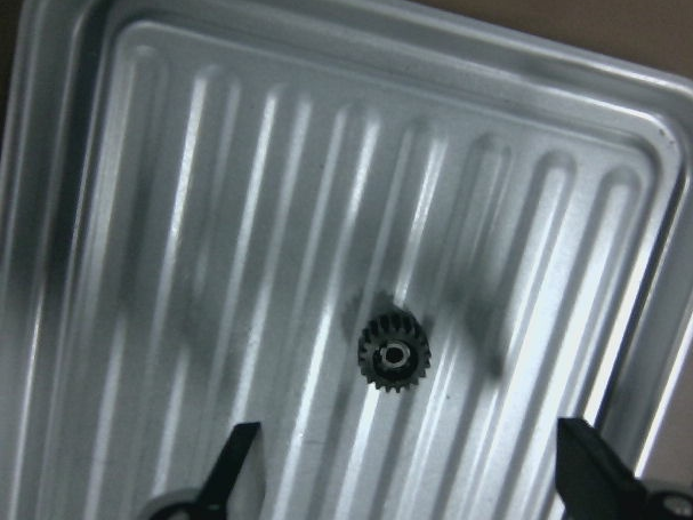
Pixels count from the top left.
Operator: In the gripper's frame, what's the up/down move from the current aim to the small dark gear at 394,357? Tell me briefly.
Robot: Target offset 0.025 m up.
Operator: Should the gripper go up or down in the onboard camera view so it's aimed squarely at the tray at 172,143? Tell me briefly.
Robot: Up.
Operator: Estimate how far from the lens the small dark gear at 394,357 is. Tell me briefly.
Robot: Roughly 0.157 m from the viewpoint.
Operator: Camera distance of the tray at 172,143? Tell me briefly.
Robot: 0.153 m.
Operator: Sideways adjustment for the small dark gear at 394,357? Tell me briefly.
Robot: My estimate is 0.004 m left.
